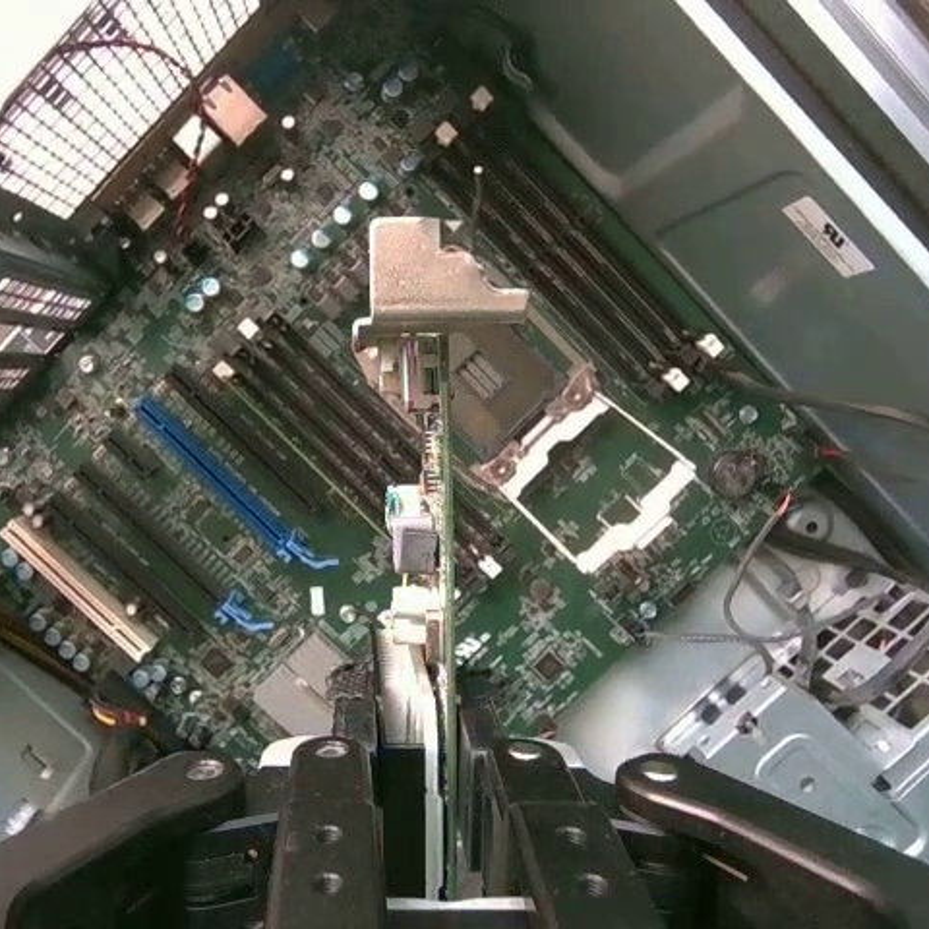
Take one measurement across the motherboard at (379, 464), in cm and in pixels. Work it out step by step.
Real size ≈ 28.9 cm
Edges: (147, 237), (596, 677)
Apparent size = √((596 - 147)² + (677 - 237)²) = 629 px
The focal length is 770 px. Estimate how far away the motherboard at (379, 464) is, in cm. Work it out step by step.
Distance = focal length · real size / apparent size = 770 · 28.9 / 629 = 35.4 cm
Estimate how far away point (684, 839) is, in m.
0.096
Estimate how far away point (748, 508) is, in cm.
35.2
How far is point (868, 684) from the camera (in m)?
0.286
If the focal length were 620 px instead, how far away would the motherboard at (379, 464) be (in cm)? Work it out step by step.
Distance = focal length · real size / apparent size = 620 · 28.9 / 629 = 28.5 cm
